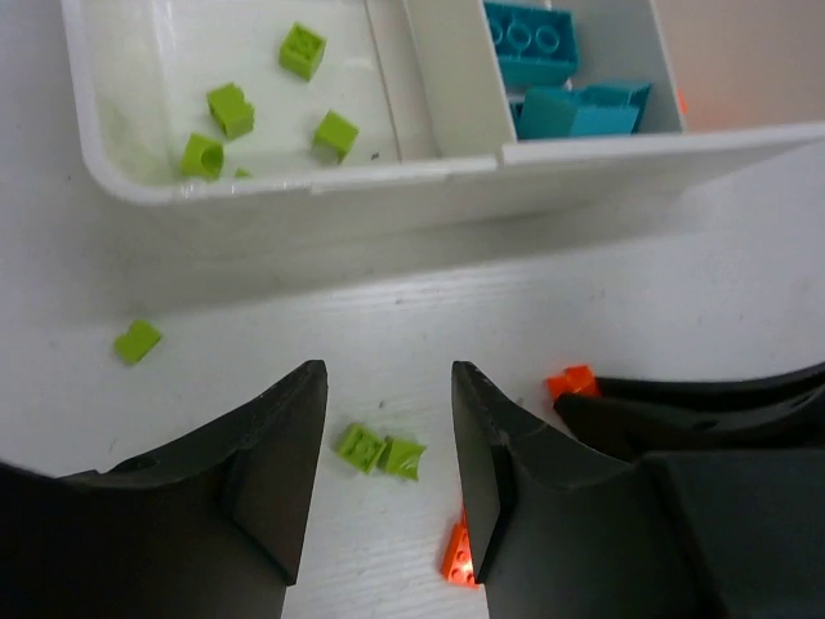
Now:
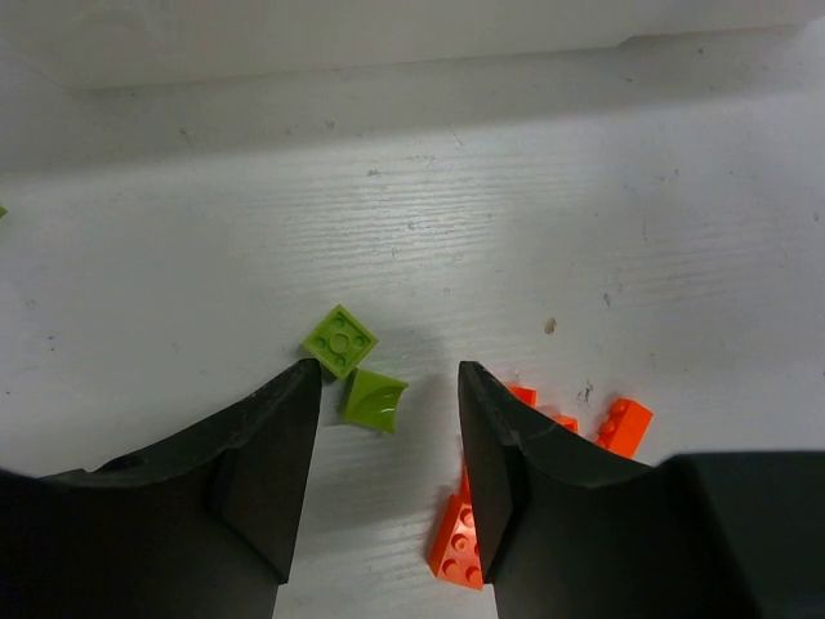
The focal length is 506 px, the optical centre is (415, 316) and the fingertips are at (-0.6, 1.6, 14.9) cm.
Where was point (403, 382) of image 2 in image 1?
[423, 445]
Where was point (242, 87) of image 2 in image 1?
[313, 248]
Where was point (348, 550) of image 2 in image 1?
[384, 564]
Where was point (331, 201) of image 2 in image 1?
[371, 322]
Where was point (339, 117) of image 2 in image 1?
[377, 265]
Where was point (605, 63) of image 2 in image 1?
[553, 219]
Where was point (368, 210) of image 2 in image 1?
[396, 328]
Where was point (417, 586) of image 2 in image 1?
[432, 590]
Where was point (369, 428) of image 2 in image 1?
[399, 477]
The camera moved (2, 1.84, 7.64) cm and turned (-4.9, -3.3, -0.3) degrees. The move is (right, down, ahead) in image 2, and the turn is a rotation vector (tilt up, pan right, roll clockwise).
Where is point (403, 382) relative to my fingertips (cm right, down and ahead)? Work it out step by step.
Match in image 1: (423, 445)
Lens distortion: small
Without the rotation = (423, 445) rotated by (4.9, 3.3, 0.3) degrees = (451, 400)
Parallax in x = 451 - 403 = 48 px
Pixels from centre = 451 - 415 = 36 px
Depth = (focal length * move right - pixels from centre * move ahead) / parallax = (506 * 2 - 36 * 7.64) / 48 = (1012 - 275.04) / 48 = 736.96 / 48 = 15.4 cm
Right of the camera = (x - centre x) * depth / focal length = (403 - 415) * 15.4 / 506 = -0.4 cm
Down from the camera = (y - centre y) * depth / focal length = (382 - 316) * 15.4 / 506 = 2.0 cm
From the fingertips = (right, down, depth) - fingertips = (-0.4, 2.0, 15.4) - (-0.6, 1.6, 14.9) = (0.2, 0.4, 0.5) cm
Between the fingers? yes
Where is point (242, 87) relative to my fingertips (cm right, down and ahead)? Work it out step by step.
Match in image 1: (313, 248)
Lens distortion: small
Without the rotation = (313, 248) rotated by (4.9, 3.3, 0.3) degrees = (342, 204)
Parallax in y = 204 - 87 = 117 px
Pixels from centre = 204 - 316 = -112 px
Depth = (focal length * move down - pixels from centre * move ahead) / parallax = (506 * 1.84 - (-112) * 7.64) / 117 = (931.04 - (-855.68)) / 117 = 1786.72 / 117 = 15.3 cm
Right of the camera = (x - centre x) * depth / focal length = (242 - 415) * 15.3 / 506 = -5.2 cm
Down from the camera = (y - centre y) * depth / focal length = (87 - 316) * 15.3 / 506 = -6.9 cm
From the fingertips = (right, down, depth) - fingertips = (-5.2, -6.9, 15.3) - (-0.6, 1.6, 14.9) = (-4.6, -8.5, 0.4) cm
Between the fingers? no
